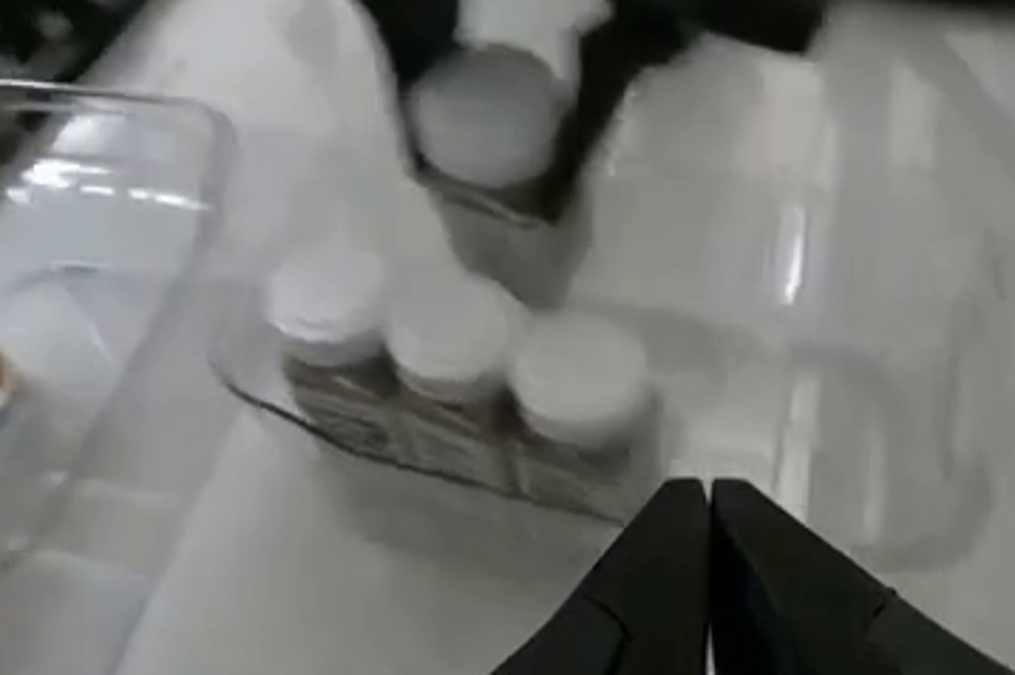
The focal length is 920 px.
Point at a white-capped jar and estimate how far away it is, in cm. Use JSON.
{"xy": [330, 285], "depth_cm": 31.7}
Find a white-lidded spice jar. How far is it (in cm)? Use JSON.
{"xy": [588, 441], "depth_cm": 29.1}
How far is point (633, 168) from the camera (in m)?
0.515
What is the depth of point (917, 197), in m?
0.499
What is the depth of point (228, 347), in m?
0.445
